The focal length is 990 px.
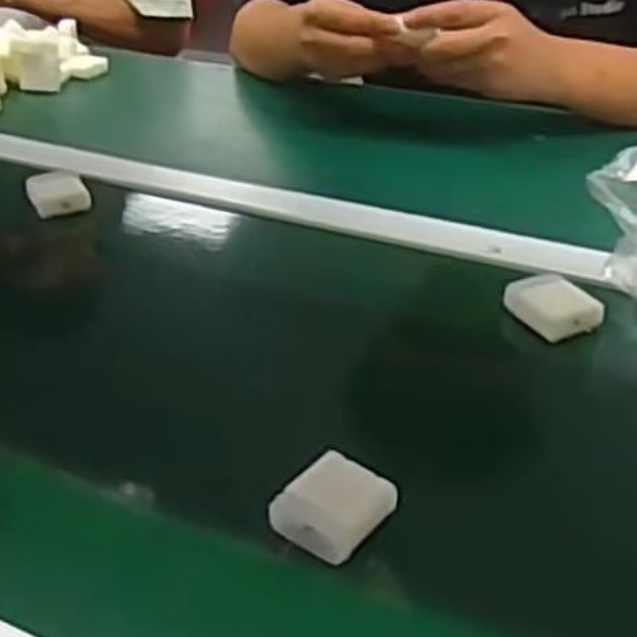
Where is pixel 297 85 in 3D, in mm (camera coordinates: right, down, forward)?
(-22, -241, 1011)

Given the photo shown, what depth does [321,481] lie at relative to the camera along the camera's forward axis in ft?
1.528

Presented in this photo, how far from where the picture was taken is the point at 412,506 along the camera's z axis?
1.244 m

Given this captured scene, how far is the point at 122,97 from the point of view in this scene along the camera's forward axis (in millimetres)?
1072

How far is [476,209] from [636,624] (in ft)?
1.789

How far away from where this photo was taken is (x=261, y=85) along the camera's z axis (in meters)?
1.030

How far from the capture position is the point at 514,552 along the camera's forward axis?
4.017ft

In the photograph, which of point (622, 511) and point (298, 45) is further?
point (622, 511)

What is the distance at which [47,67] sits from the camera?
39.61 inches

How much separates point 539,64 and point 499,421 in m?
0.494

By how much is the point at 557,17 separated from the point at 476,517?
60.5cm

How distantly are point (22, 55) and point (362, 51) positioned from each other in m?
0.372

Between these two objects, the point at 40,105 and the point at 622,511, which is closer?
the point at 40,105

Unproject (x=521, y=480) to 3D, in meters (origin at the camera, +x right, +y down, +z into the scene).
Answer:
(0.244, 0.195, 1.209)

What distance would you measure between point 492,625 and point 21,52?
2.853ft

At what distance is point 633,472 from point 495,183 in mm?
408

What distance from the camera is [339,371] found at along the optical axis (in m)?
1.220

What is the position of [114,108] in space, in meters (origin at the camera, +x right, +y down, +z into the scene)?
(-0.225, -0.231, 1.068)

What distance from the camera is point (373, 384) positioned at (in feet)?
3.947

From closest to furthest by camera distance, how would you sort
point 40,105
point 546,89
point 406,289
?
point 546,89, point 40,105, point 406,289

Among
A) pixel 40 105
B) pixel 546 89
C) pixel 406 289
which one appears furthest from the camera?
pixel 406 289

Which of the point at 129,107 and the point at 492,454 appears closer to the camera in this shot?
the point at 129,107

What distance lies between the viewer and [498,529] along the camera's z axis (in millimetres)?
1229
